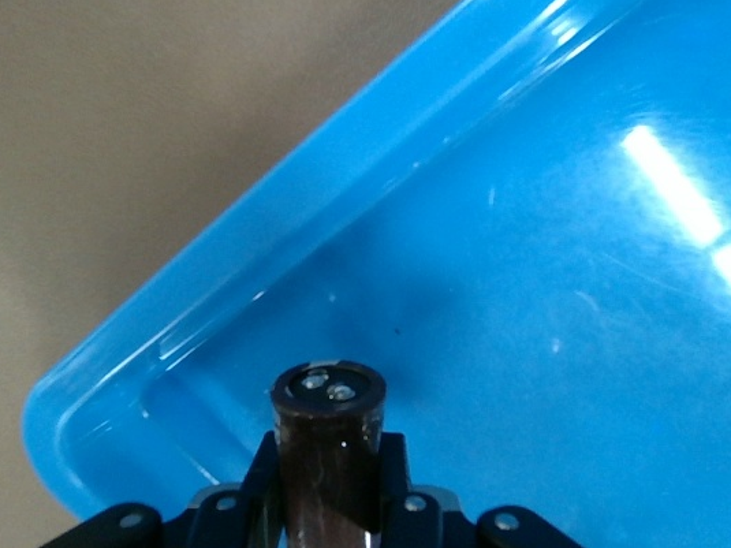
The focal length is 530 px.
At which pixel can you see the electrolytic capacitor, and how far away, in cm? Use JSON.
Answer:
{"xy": [328, 420], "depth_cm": 11.9}

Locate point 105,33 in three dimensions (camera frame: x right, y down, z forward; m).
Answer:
(-0.069, -0.064, 0.140)

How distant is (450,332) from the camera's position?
15.6 centimetres

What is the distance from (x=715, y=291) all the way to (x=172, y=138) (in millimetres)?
155

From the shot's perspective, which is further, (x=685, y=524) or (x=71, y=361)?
(x=685, y=524)

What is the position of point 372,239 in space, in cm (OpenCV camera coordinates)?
(0.2, -0.9, 14.8)

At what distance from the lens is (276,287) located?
157 mm

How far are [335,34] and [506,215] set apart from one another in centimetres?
6.3

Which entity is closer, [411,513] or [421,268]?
[411,513]

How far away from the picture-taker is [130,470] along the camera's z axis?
175 millimetres

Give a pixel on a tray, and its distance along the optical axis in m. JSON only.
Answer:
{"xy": [581, 358], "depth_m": 0.154}

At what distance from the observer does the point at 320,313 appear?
0.521 ft

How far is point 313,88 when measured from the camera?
0.452ft

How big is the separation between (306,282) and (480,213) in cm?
5.3

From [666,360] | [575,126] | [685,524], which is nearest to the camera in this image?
[575,126]

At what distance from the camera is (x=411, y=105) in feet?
0.343

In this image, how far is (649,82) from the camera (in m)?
0.125

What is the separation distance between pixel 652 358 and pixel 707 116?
0.220 feet

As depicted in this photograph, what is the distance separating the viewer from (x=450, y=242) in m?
0.146
